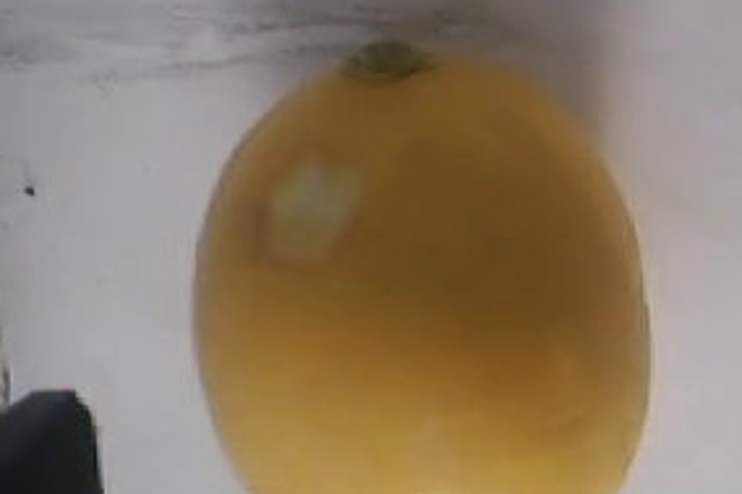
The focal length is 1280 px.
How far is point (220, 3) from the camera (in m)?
0.182
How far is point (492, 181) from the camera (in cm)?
13.6
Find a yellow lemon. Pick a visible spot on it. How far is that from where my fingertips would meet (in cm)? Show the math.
Where the fingertips would meet: at (465, 481), depth ≈ 12.0 cm
Yellow lemon: at (421, 312), depth ≈ 13.1 cm
Forward = object depth − fingertip depth = 13.1 − 12.0 = 1.1 cm
Right of the fingertips ≈ -0.4 cm
Down from the fingertips ≈ -1.4 cm
Straight-line distance = √(forward² + right² + down²) = √(1.1² + (-0.4)² + (-1.4)²) = 1.8 cm
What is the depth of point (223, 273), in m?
0.143
